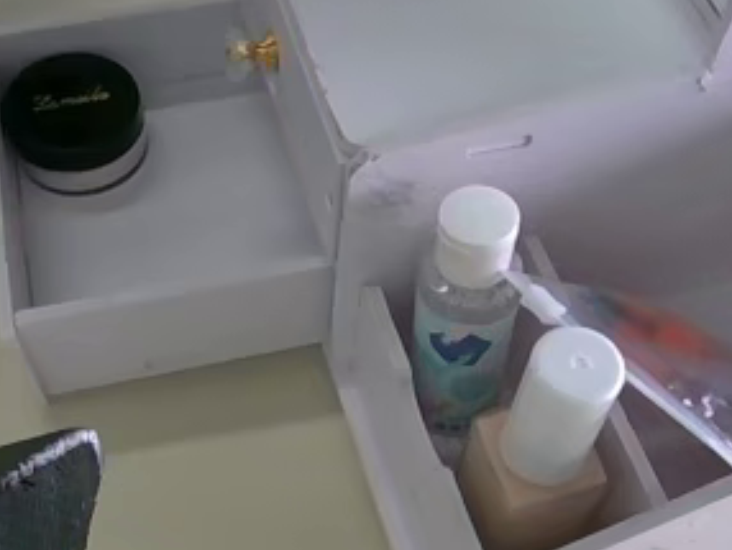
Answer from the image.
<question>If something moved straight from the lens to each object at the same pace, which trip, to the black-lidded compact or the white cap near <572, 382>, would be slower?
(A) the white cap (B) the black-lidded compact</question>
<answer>(B)</answer>
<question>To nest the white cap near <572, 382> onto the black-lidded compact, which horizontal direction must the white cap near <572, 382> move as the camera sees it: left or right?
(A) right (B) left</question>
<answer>(B)</answer>
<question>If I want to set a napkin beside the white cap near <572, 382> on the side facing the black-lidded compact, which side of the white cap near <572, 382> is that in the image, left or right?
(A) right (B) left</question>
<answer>(B)</answer>
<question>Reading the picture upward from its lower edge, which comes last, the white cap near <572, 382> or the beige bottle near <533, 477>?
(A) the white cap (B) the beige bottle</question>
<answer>(A)</answer>
